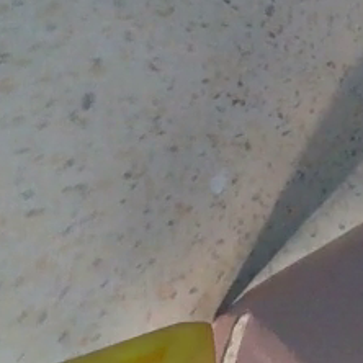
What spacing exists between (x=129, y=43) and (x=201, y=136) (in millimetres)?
45

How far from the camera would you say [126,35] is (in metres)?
0.211

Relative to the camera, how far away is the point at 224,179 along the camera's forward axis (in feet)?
0.813

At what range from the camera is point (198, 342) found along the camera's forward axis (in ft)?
0.280

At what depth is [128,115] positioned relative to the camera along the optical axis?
21.8 centimetres

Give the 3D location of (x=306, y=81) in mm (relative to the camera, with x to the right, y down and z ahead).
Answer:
(53, -43, 265)

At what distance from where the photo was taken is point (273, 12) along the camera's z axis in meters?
0.248

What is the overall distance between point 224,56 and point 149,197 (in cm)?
5.9

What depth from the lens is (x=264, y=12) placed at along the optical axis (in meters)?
0.245

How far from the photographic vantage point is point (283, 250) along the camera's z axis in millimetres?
275

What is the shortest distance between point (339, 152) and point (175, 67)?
0.101 metres

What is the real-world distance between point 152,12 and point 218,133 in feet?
0.172

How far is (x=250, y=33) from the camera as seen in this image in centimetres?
24.3

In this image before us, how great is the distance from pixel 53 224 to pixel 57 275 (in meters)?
0.017

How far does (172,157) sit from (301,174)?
0.228ft

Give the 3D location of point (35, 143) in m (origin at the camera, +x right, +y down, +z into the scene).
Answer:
(-0.043, -0.012, 0.200)

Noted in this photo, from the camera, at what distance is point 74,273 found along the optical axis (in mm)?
217

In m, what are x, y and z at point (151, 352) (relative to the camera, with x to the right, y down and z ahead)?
(-0.003, 0.021, 0.085)
